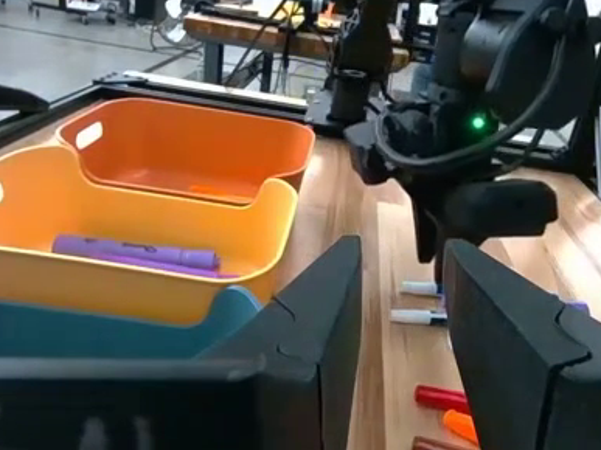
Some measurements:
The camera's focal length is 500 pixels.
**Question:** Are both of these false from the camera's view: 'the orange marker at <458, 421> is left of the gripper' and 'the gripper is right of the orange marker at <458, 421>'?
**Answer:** yes

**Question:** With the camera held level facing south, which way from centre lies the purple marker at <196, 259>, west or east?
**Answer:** east

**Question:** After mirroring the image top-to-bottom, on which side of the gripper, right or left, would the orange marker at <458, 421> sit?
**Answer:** right

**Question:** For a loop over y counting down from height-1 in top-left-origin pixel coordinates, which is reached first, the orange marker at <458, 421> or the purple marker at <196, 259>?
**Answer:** the orange marker

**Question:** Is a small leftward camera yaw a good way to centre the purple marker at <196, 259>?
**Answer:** yes

